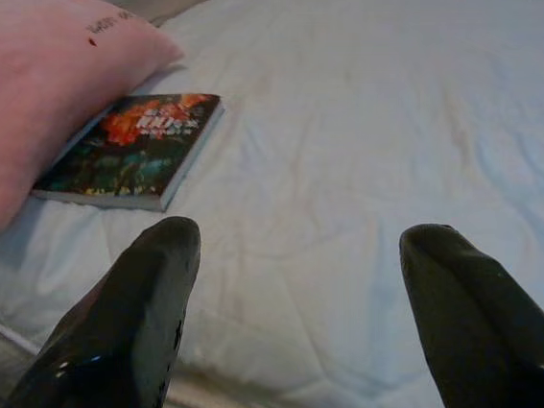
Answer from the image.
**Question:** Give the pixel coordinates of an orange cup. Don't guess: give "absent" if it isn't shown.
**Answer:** absent

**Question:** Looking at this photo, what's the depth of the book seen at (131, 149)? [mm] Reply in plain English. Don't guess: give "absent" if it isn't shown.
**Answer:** About 442 millimeters from the camera.

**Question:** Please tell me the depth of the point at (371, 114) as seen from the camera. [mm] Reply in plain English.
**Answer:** 476 millimeters.

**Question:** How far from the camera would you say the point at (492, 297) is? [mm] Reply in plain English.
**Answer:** The point at (492, 297) sits about 66 millimeters away.

